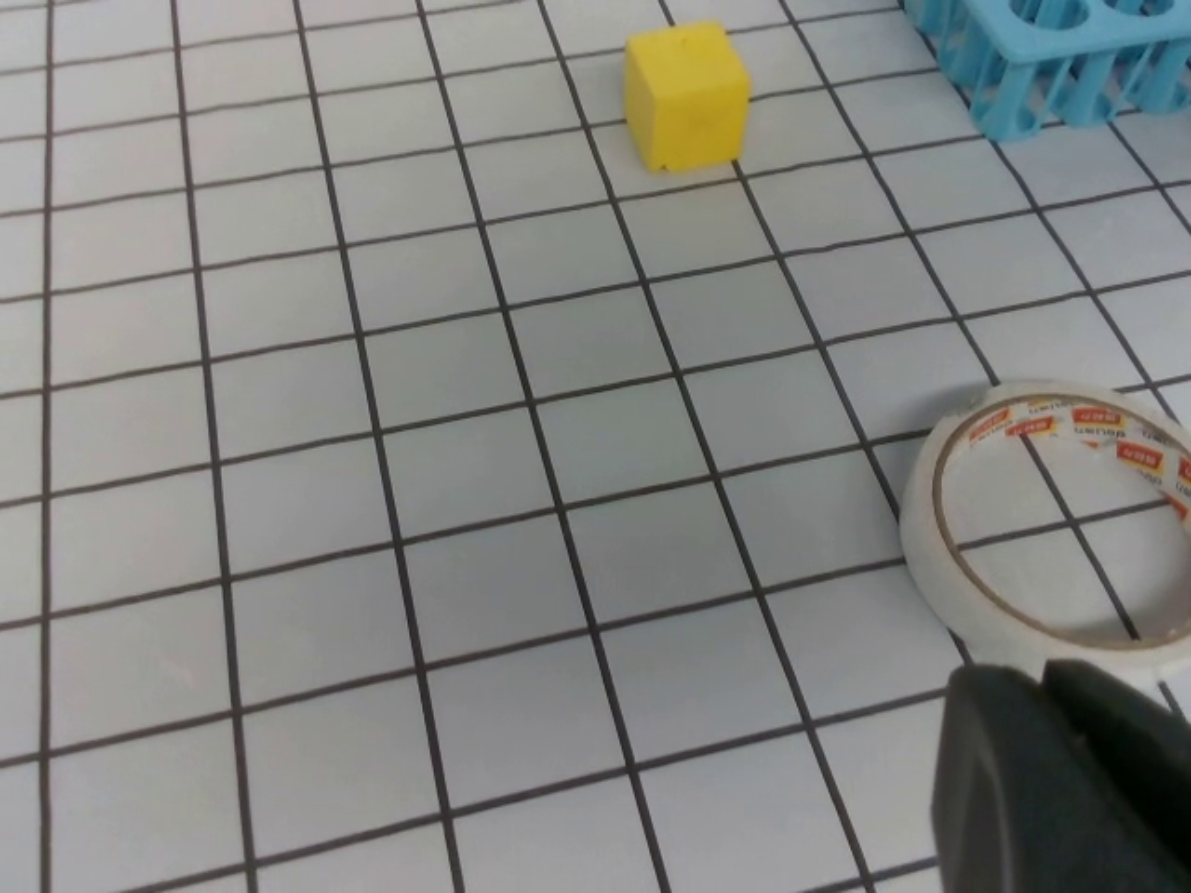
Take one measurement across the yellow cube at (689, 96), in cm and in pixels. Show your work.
Actual size ~ 4.9 cm
Endpoints: (626, 96), (749, 96)
Size in pixels = 749 - 626 = 123 px
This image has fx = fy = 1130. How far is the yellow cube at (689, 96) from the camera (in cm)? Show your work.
Distance from the camera = focal length * actual size / size in pixels = 1130 * 4.9 / 123 = 45.0 cm
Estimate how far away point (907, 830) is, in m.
0.300
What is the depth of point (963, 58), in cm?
46.7
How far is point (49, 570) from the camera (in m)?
0.337
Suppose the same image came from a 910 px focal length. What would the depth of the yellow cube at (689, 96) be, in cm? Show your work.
Distance from the camera = focal length * actual size / size in pixels = 910 * 4.9 / 123 = 36.3 cm
